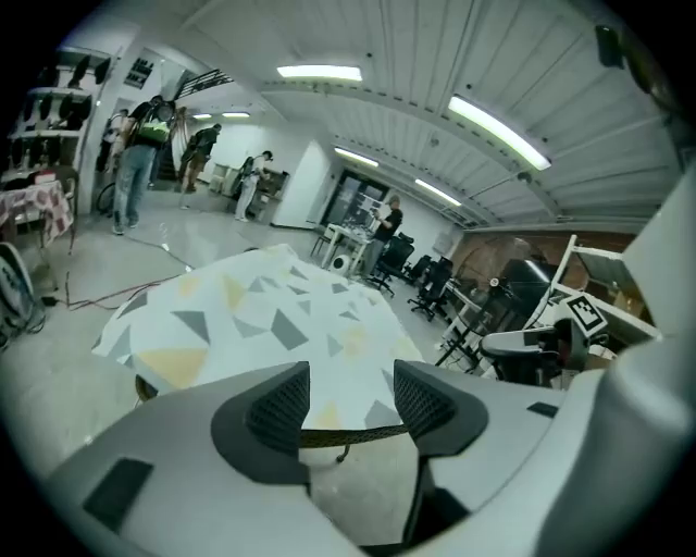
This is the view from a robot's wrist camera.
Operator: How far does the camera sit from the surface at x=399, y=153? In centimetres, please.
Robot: It's 335.5 centimetres away.
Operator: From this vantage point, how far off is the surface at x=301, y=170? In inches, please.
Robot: 145.0 inches from the camera.
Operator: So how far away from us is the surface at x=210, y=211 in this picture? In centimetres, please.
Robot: The depth is 294.5 centimetres.
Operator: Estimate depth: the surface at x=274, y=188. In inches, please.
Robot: Close to 142.9 inches.
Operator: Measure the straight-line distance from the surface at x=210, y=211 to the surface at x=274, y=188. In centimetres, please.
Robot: Just about 164.1 centimetres.
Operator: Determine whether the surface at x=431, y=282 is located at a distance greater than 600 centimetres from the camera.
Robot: No.
